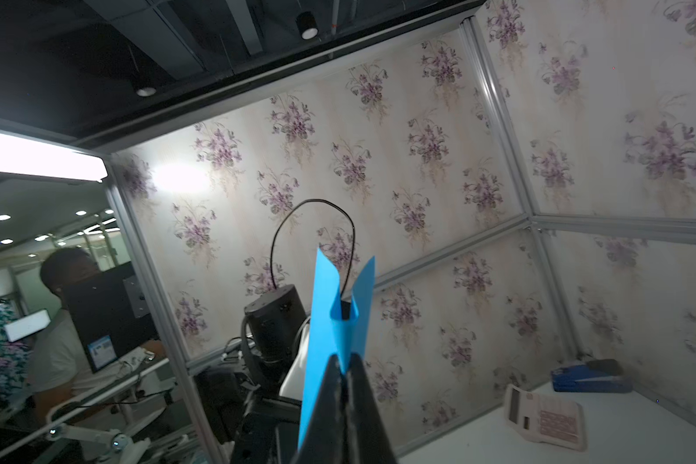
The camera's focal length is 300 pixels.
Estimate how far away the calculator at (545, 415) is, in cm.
71.0
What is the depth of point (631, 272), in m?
0.649
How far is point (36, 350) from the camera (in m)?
1.280
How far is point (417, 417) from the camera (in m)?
0.839
